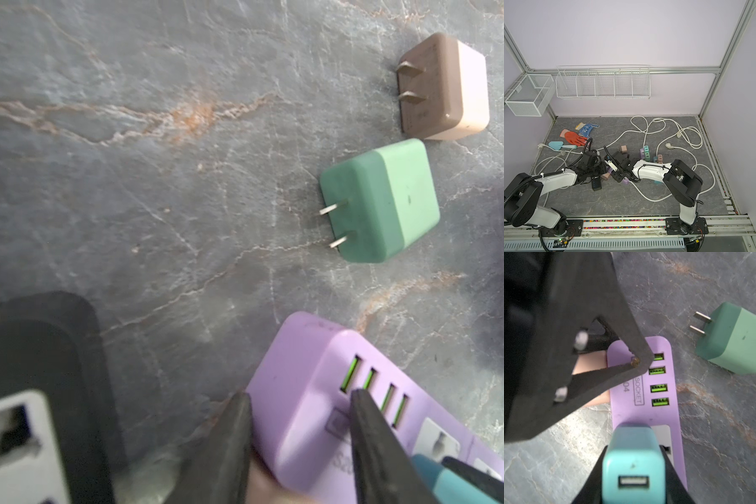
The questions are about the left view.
**Before grasping the brown plug at (x=441, y=87), should you move the gripper right? Return a boolean.**
True

**Is the gap between the fingertips and the loose green plug at (x=378, y=200) smaller than 5 cm? Return a boolean.**
False

**wrist camera: gripper needs up or down to point at the brown plug at (x=441, y=87)?**
Up.

**Still short of the brown plug at (x=441, y=87) after the jaws advance 4.5 cm straight ahead? Return a boolean.**
True

